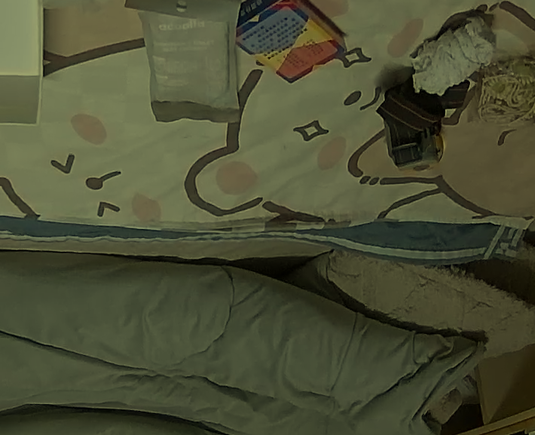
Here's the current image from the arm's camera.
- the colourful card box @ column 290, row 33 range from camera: 42.0 cm.
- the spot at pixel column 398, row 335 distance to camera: 83.0 cm.
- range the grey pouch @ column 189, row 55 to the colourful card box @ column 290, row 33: 8.1 cm.
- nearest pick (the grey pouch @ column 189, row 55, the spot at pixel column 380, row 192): The grey pouch @ column 189, row 55.
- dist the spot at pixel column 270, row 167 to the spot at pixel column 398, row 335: 38.4 cm.
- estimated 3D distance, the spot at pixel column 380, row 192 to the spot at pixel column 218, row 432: 59.9 cm.
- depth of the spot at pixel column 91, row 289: 77.1 cm.
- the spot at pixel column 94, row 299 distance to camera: 77.5 cm.
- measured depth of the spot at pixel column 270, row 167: 60.4 cm.
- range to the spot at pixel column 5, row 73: 42.3 cm.
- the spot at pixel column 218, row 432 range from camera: 103.1 cm.
